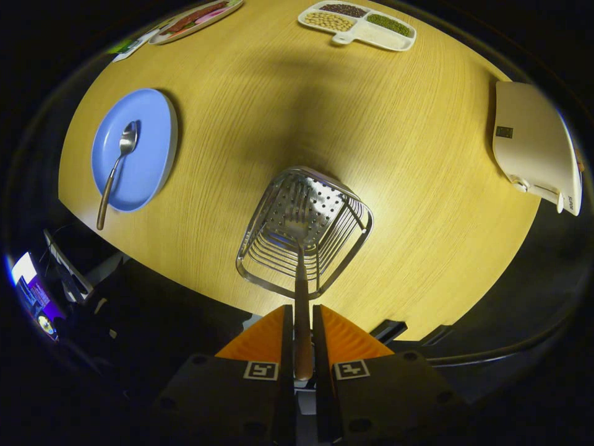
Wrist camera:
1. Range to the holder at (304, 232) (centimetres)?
Maybe 23.9 cm.
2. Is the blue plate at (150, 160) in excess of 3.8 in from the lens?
yes
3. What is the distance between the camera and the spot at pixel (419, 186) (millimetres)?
206 mm, roughly.
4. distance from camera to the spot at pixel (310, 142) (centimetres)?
Roughly 20.4 cm.
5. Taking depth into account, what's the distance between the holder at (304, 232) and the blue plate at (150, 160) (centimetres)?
Somewhere around 25.2 cm.
